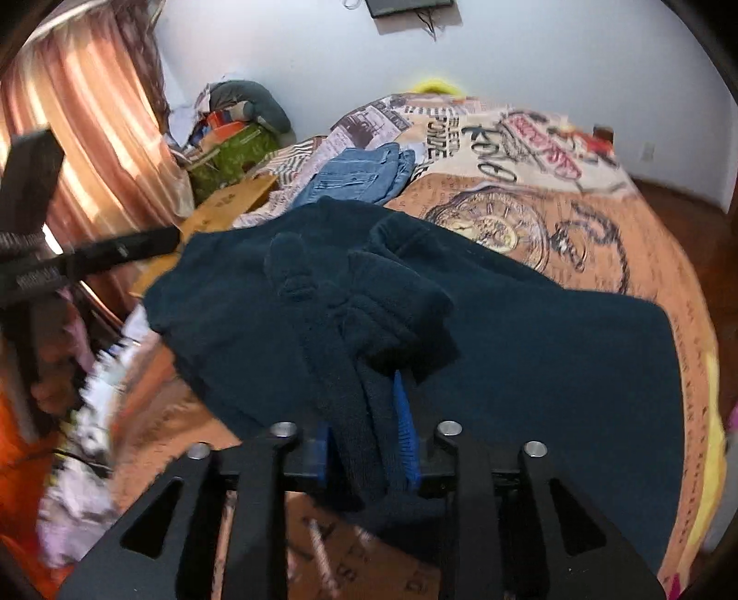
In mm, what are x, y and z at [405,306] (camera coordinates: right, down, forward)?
(19, 0, 120)

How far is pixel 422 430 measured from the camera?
0.078 m

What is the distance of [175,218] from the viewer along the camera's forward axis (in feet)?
4.569

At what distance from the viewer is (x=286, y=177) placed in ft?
2.824

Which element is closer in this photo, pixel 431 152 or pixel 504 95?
pixel 431 152

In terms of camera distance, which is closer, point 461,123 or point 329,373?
point 329,373

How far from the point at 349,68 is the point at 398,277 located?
1.555 meters

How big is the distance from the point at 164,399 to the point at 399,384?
0.902 ft

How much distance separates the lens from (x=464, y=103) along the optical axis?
0.536 metres

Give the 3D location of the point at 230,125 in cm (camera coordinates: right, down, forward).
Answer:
(-73.2, -101.5, 124.6)

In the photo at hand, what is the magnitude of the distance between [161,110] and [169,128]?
0.659 feet

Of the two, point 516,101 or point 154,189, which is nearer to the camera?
point 516,101

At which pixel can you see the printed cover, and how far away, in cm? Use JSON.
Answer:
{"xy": [577, 240], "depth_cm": 22.3}

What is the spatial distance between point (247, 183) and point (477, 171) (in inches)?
30.25

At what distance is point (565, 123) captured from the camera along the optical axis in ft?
1.229

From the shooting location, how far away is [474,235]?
0.261 metres

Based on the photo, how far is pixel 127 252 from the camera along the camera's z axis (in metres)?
0.109

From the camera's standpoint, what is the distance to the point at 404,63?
1000 millimetres

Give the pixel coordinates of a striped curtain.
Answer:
(92,116)
